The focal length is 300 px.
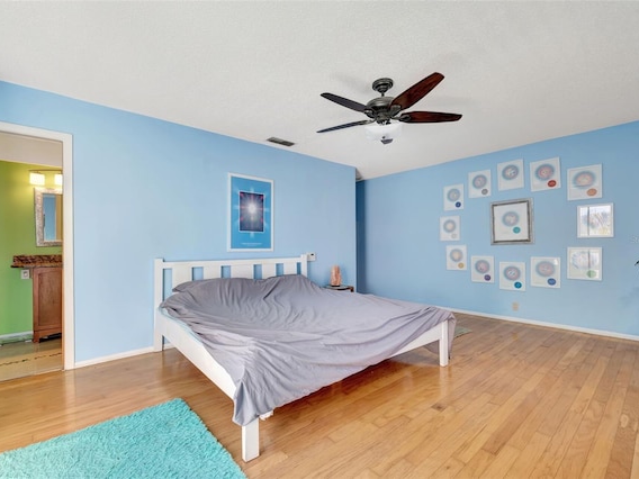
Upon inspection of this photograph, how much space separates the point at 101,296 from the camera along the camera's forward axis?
8.99 feet

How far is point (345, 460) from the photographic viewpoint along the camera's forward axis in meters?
1.52

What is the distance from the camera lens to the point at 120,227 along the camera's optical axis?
285 centimetres

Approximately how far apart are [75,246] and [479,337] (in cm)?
433

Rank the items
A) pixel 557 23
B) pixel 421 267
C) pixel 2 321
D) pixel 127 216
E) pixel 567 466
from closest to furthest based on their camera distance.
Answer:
pixel 567 466, pixel 557 23, pixel 127 216, pixel 2 321, pixel 421 267

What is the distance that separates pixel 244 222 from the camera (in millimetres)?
3726

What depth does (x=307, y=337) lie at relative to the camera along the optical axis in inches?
77.7

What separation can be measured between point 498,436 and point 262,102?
310 centimetres

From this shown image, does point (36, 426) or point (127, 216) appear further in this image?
point (127, 216)

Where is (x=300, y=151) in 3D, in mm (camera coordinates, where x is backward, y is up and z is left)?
(-4278, 1279, 280)

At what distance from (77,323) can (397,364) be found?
9.72 feet

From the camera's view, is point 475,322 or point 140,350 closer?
point 140,350

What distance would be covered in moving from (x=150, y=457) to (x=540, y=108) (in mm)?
4244

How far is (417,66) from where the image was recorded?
2.28 m

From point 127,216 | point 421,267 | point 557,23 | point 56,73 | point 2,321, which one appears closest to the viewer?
point 557,23

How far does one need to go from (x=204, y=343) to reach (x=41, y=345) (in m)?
2.74

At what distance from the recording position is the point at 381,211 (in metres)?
5.79

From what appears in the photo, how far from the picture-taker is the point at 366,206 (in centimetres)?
606

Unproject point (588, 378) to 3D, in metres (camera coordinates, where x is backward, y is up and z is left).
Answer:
(-2.48, -1.13, -2.18)

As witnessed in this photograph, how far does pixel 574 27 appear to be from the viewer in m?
1.94

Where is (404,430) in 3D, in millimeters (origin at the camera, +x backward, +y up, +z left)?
(-1774, -1132, -499)

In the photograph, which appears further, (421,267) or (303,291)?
(421,267)

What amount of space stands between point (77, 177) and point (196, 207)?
1090 millimetres
